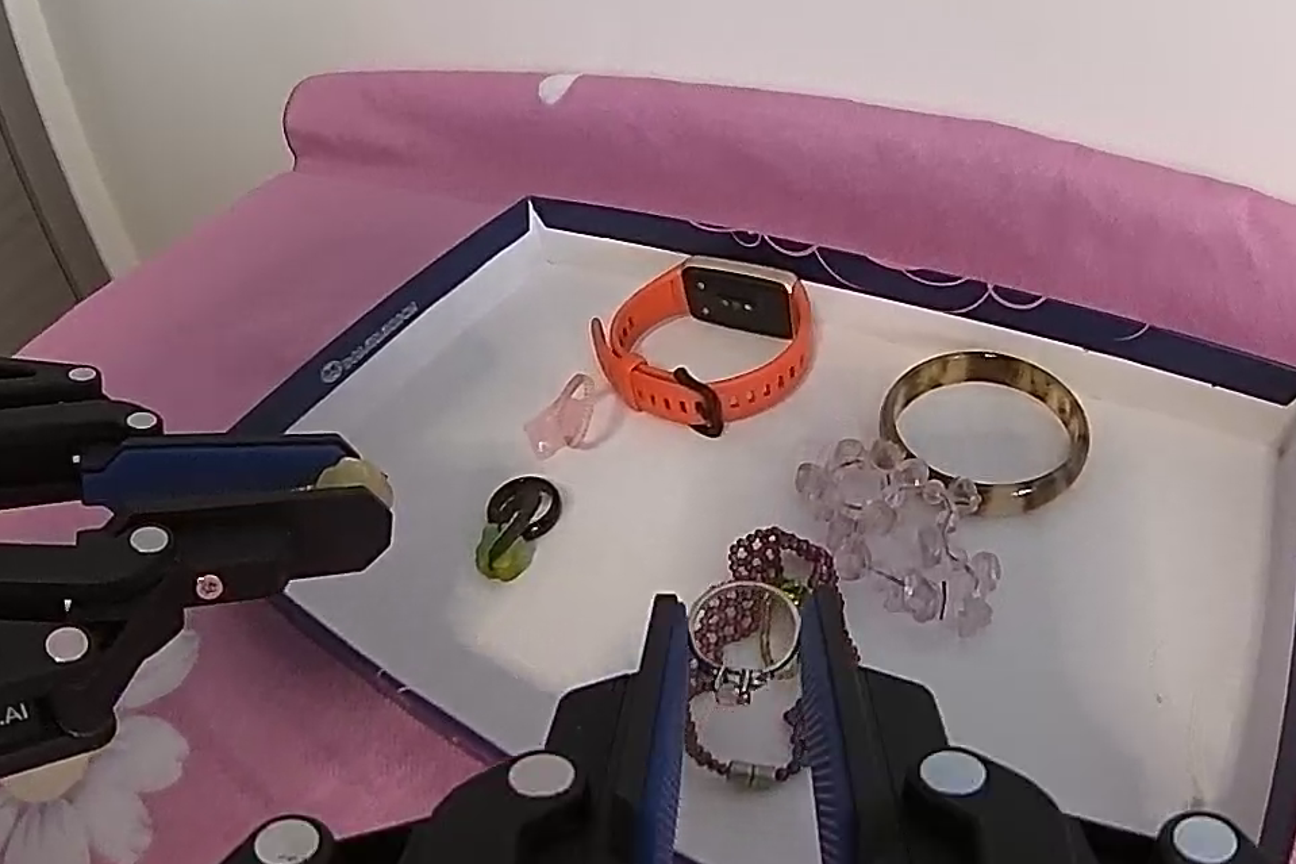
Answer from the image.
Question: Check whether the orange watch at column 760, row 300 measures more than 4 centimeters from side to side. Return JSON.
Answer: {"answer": true}

